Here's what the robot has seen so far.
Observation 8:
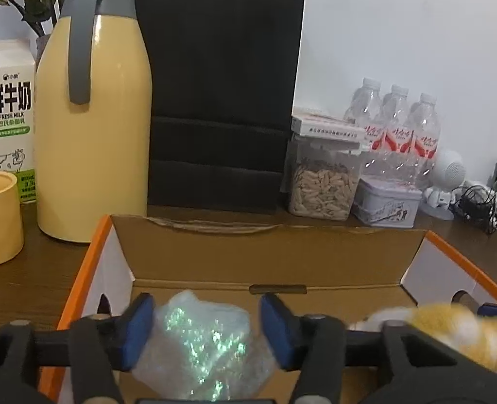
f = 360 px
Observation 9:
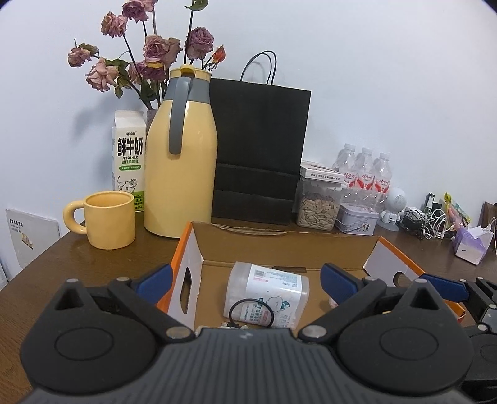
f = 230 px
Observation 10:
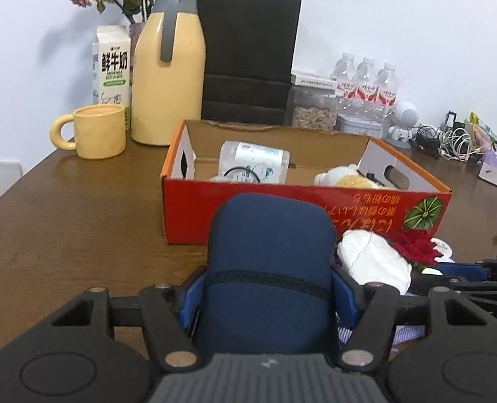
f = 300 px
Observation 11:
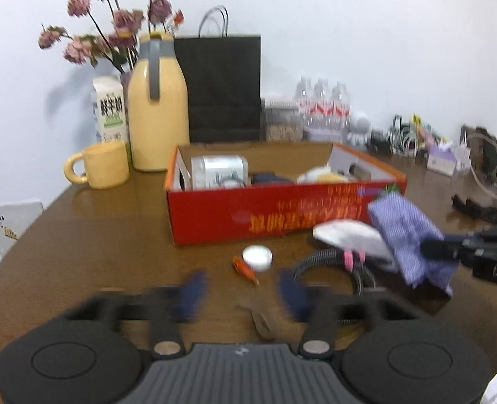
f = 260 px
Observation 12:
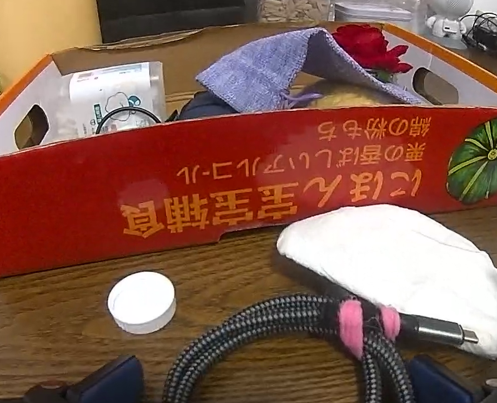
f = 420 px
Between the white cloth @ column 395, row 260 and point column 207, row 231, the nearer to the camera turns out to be the white cloth @ column 395, row 260.
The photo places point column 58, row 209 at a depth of 17.9 cm.
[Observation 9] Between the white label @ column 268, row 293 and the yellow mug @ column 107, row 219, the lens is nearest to the white label.
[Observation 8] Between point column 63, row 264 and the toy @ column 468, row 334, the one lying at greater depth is point column 63, row 264.
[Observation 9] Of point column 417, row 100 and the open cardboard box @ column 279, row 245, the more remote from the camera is point column 417, row 100.
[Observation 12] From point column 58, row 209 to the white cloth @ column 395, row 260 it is 15.3 cm.
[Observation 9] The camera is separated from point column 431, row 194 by 65.5 cm.
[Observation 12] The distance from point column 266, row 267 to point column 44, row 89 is 24.4 cm.
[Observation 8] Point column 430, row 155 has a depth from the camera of 61.6 cm.
